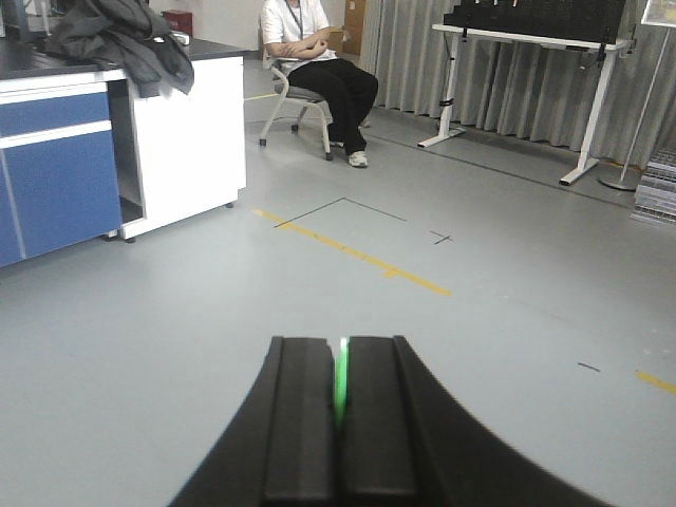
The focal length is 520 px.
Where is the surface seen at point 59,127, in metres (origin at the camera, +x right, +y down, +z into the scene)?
(-0.975, -0.391, 1.845)

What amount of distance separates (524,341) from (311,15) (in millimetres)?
2462

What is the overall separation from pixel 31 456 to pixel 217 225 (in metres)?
1.337

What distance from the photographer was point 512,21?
125.56 inches

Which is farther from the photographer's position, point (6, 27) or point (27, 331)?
point (6, 27)

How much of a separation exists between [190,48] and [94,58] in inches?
20.15

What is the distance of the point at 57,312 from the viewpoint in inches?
70.56

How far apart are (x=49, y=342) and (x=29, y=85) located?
33.11 inches

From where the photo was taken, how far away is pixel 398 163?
3.447 m

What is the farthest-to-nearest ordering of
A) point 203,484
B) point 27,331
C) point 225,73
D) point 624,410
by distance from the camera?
point 225,73 > point 27,331 > point 624,410 > point 203,484

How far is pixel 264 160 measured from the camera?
3.340m

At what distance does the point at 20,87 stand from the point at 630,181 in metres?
3.297

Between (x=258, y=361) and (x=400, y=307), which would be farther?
(x=400, y=307)

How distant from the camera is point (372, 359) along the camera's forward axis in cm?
11.2

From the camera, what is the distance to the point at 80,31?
1.822 meters

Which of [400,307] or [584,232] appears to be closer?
[400,307]

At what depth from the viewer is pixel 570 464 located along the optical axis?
1350 millimetres

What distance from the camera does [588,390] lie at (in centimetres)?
160.1

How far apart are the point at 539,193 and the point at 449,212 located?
27.34 inches

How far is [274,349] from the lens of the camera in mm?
114

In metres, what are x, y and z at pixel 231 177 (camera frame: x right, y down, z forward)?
(-0.520, -0.298, 2.570)

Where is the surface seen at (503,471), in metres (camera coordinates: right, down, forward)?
(0.023, 0.033, 0.074)

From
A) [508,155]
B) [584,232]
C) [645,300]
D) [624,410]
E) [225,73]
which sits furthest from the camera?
[508,155]
